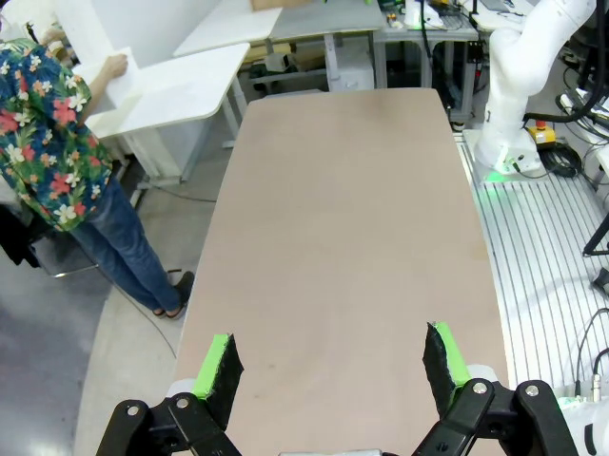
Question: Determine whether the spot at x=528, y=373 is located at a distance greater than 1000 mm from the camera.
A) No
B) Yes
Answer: A

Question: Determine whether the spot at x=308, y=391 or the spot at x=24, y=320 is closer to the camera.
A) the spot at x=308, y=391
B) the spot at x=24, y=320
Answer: A

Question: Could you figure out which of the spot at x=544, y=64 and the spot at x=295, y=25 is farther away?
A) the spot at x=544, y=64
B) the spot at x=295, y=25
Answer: B

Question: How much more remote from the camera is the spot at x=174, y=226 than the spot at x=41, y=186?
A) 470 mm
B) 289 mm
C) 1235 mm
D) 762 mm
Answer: C

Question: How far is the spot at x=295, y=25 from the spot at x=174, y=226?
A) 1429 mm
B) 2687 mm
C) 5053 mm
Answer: A

